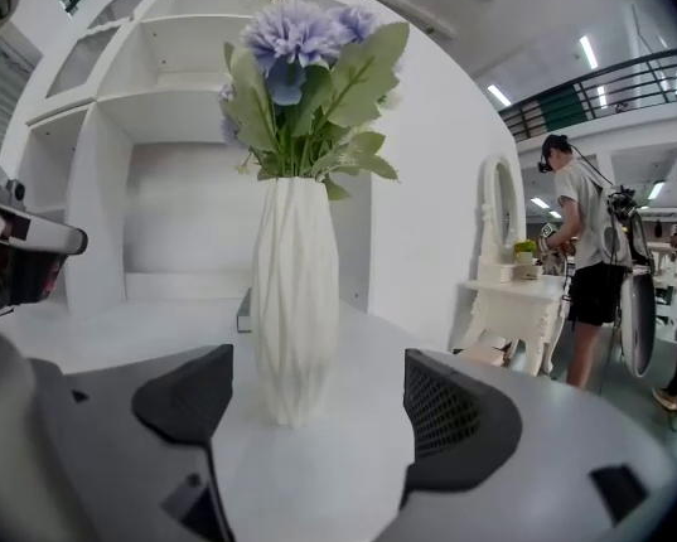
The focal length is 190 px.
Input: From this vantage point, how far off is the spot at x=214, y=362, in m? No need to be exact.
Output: 0.06
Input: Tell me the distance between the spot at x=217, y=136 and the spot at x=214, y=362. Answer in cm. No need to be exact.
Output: 55
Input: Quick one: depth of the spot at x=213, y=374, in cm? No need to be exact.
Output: 6
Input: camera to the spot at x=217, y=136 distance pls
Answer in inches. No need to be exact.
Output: 14
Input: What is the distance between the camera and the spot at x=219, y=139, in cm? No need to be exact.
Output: 37
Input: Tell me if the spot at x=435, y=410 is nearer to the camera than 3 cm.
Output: no
